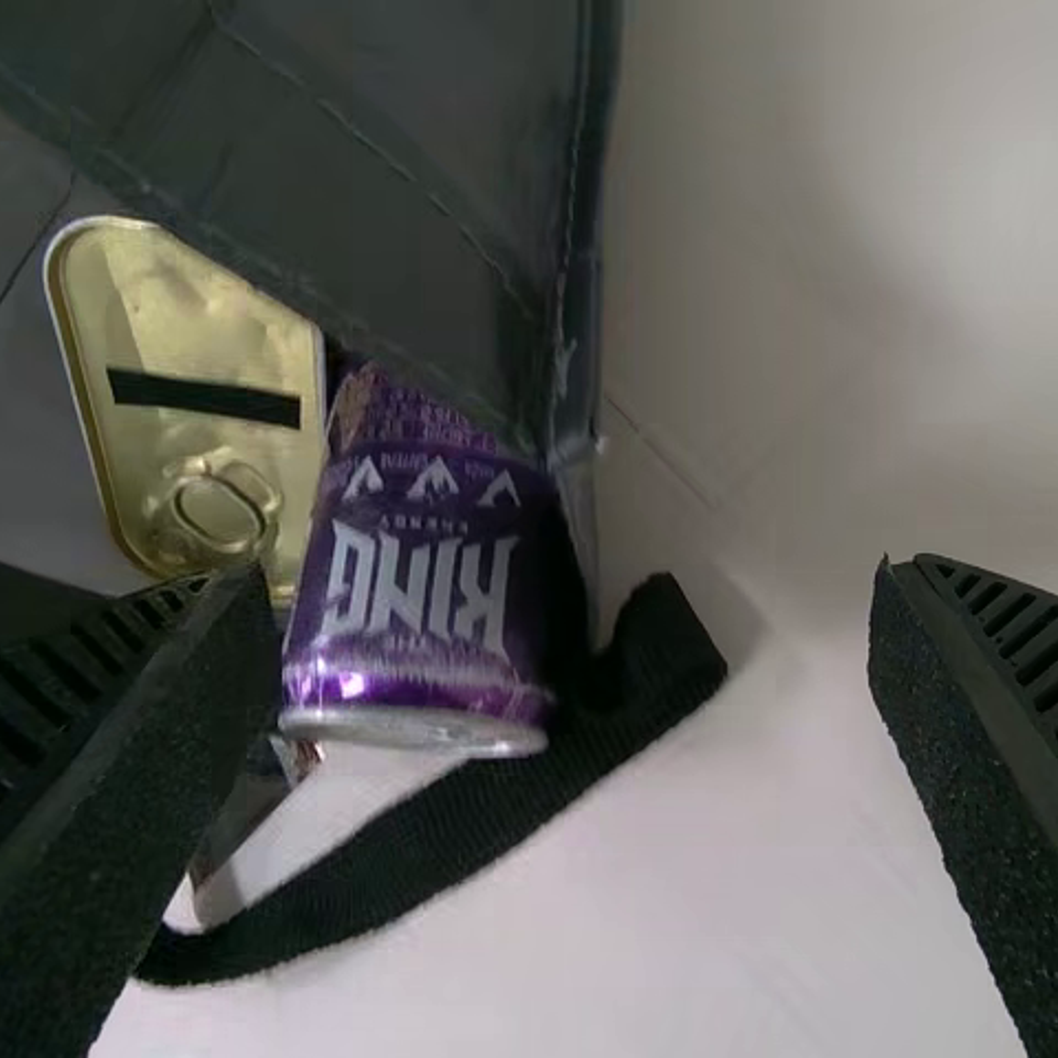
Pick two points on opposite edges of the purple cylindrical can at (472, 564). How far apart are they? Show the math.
Actual size ≈ 5.2 cm
Opposite edges: (306, 547), (567, 574)
Size in the image = √((567 - 306)² + (574 - 547)²) = 262 px
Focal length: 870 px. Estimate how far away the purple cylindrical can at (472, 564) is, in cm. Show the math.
Distance = focal length × actual size / size in the image = 870 × 5.2 / 262 = 17.3 cm
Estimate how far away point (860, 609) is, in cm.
17.1
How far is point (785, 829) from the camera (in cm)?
16.6
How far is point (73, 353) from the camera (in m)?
0.19
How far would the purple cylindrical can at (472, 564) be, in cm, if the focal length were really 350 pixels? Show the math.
Distance = focal length × actual size / size in the image = 350 × 5.2 / 262 = 6.9 cm
